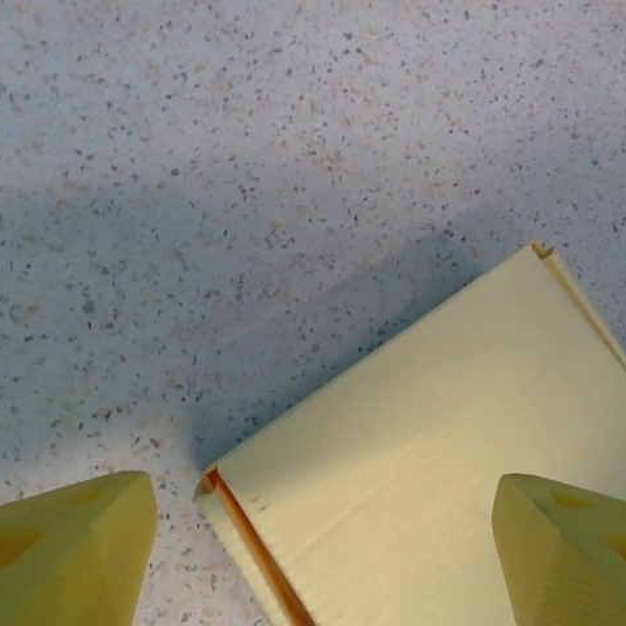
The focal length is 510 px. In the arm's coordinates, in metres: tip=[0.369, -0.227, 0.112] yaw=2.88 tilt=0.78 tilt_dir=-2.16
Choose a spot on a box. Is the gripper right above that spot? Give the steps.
Box: pixel (461, 470)
Where the gripper would land: (264, 478)
Gap right in the image ≈ 0.063 m
Gap up in the image ≈ 0.002 m
Image right, in the arm's axes = (cos(yaw), sin(yaw)) = (cos(2.88), sin(2.88)) = (-0.966, 0.259)
Image up, in the arm's axes = (-sin(yaw), cos(yaw)) = (-0.259, -0.966)
Move = gap right × image right + gap up × image up = 0.063 × (-0.966, 0.259) + 0.002 × (-0.259, -0.966) = (-0.061, 0.014) m
Goal = tip + move = (0.369, -0.227) + (-0.061, 0.014) = (0.308, -0.213) m
Length of the move = √((-0.061)² + 0.014²) = 0.063 m
Lined up (within 0.02 m)? 0.063 ≥ 0.02, so no
